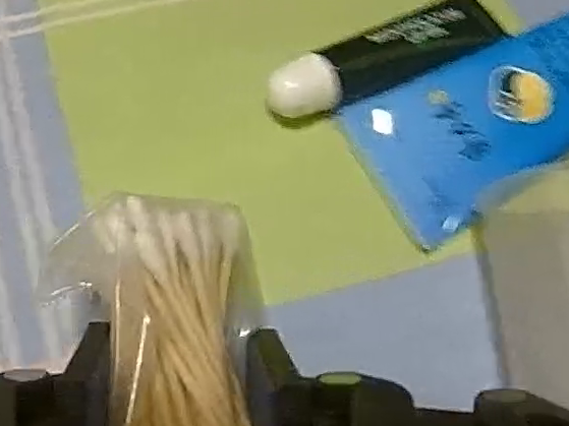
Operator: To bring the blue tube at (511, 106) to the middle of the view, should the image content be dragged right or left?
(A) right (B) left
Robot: (B) left
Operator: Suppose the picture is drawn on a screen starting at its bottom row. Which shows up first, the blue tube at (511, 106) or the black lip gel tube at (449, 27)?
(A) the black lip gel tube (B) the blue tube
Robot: (B) the blue tube
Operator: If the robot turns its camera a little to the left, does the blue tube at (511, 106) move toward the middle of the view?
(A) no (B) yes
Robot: (A) no
